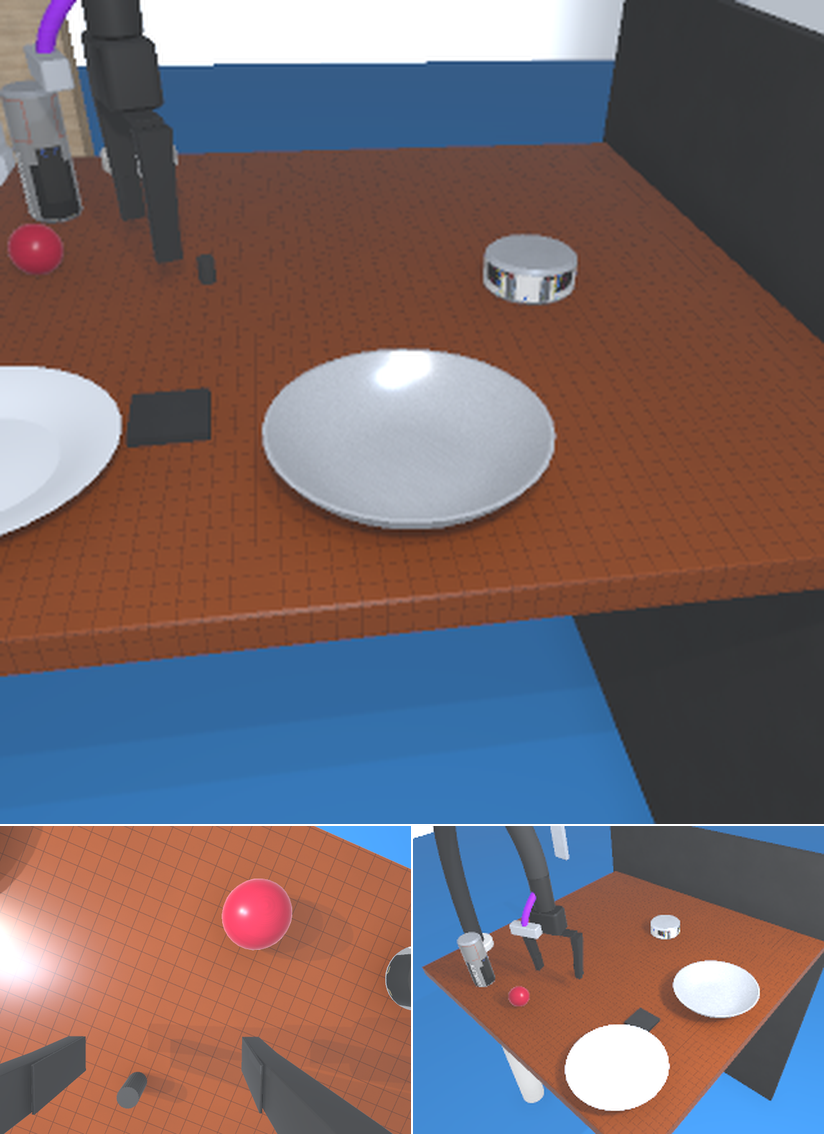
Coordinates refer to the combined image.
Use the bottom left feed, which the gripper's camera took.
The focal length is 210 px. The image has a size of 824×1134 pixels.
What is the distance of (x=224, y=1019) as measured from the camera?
17.5 cm

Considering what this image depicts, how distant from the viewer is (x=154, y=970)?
17.3 centimetres

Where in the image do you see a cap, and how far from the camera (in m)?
[131, 1090], 0.153 m

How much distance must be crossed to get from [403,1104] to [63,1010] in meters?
0.29

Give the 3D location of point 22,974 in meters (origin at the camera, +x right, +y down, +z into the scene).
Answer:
(-0.148, -0.004, 0.172)

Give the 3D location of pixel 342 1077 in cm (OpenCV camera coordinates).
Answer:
(11.5, 8.2, 17.9)

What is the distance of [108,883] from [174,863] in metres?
0.06

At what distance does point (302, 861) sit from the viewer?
0.17 metres

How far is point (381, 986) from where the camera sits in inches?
6.94

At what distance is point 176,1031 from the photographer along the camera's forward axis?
0.17 m

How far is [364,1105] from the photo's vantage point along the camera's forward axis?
0.590 ft

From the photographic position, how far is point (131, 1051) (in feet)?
0.57

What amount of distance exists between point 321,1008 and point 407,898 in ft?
0.37

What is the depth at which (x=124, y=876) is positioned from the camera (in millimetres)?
170

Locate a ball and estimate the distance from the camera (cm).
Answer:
[257, 914], 12.6 cm

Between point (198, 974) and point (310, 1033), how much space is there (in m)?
0.10
